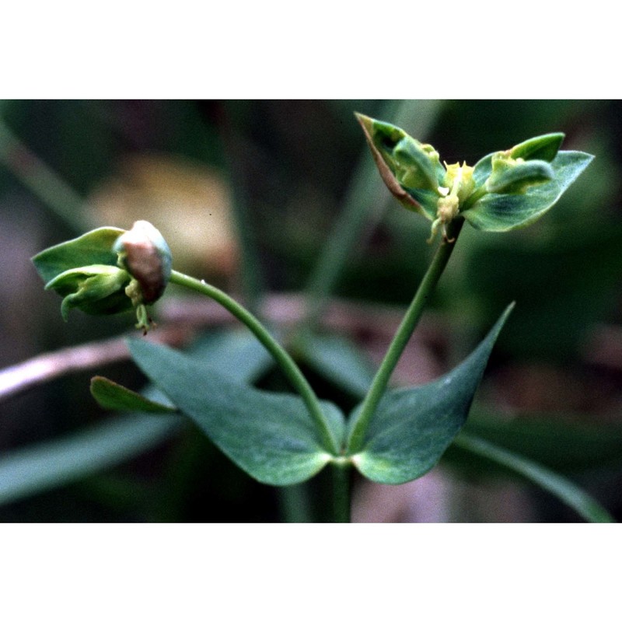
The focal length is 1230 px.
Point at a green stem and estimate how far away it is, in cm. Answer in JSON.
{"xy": [403, 337], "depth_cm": 7.9}
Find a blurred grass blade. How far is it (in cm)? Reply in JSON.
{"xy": [539, 477], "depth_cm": 9.5}
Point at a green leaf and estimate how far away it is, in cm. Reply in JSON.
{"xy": [242, 416], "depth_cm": 8.8}
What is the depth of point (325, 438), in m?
0.09
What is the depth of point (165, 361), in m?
0.09
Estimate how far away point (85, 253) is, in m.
0.08
